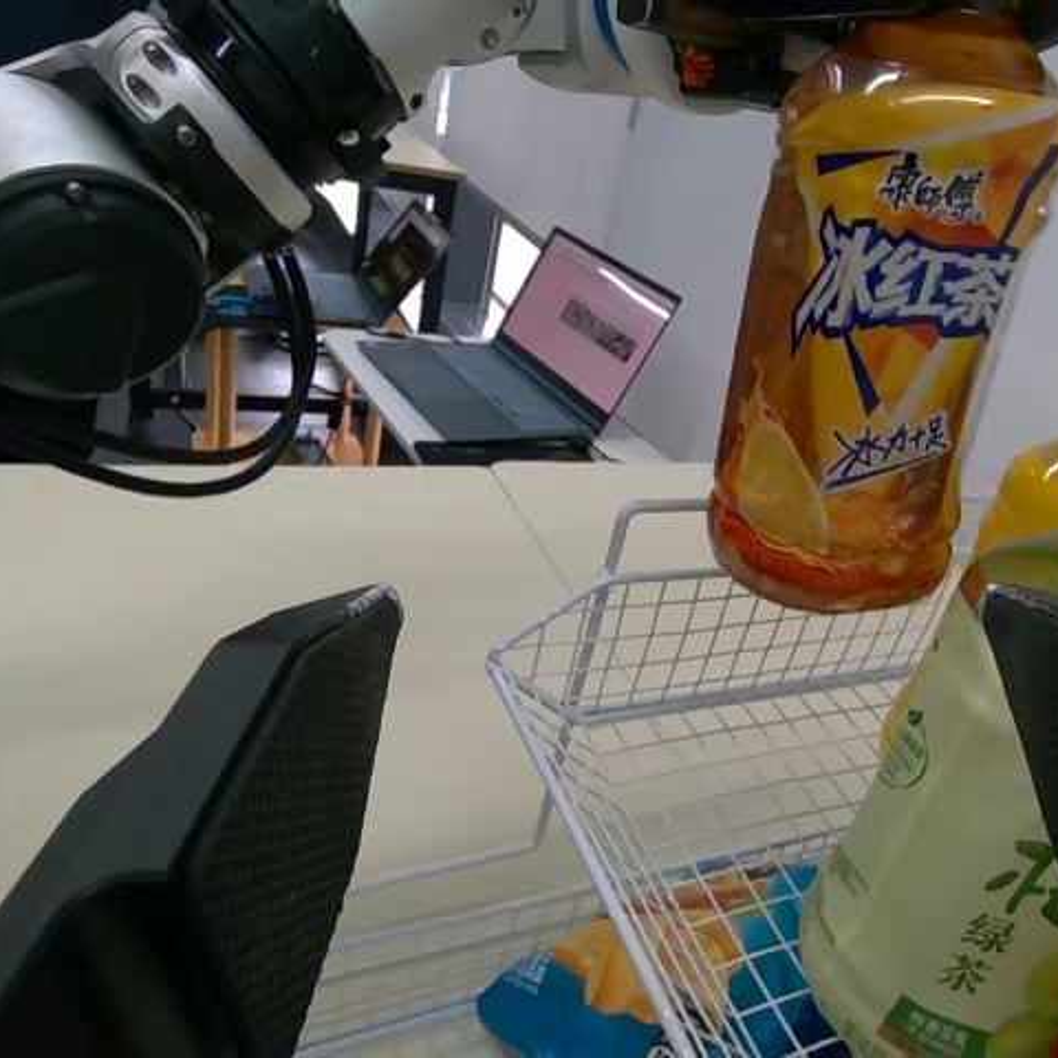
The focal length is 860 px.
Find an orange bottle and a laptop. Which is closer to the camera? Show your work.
Orange bottle: at (926, 133), depth ≈ 15.4 cm
Laptop: at (585, 325), depth ≈ 123.9 cm
Depths: 15.4 < 123.9
Closer to the camera: orange bottle
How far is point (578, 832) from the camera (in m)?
0.20
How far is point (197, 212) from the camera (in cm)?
23.6
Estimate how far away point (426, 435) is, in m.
1.06
